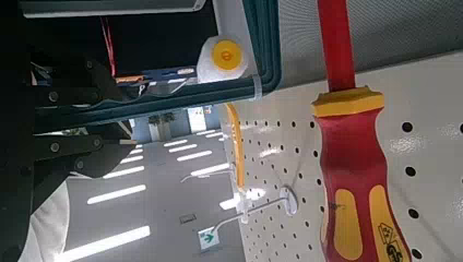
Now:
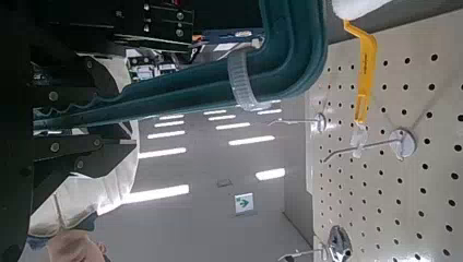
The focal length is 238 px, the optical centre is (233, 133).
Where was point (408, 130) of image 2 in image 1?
[291, 188]
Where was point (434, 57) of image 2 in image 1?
[293, 124]
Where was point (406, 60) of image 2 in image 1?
[278, 123]
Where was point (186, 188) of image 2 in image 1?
[147, 230]
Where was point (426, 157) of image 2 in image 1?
[306, 215]
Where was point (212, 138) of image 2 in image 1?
[172, 171]
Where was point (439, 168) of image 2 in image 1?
[315, 227]
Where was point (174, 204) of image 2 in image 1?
[134, 250]
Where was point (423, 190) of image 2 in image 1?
[310, 247]
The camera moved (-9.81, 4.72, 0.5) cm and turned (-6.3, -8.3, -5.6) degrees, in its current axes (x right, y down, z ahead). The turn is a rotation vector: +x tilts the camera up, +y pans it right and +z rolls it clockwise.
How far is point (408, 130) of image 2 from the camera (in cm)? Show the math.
In image 1: (291, 188)
Lens distortion: small
Corrected for the turn = (291, 188) rotated by (6.3, 8.3, 5.6) degrees = (323, 170)
Shift in x = 323 - 408 = -85 px
Pixels from centre = 323 - 233 = 90 px
Depth = (focal length * move right - pixels from centre * move ahead) / shift = (238 * (-9.81) - 90 * 0.5) / (-85) = (-2334.78 - 45) / (-85) = -2379.78 / (-85) = 28.0 cm
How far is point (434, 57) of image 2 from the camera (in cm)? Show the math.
In image 1: (293, 124)
Lens distortion: small
Corrected for the turn = (293, 124) rotated by (6.3, 8.3, 5.6) degrees = (334, 105)
Shift in x = 334 - 434 = -100 px
Pixels from centre = 334 - 233 = 101 px
Depth = (focal length * move right - pixels from centre * move ahead) / shift = (238 * (-9.81) - 101 * 0.5) / (-100) = (-2334.78 - 50.5) / (-100) = -2385.28 / (-100) = 23.9 cm
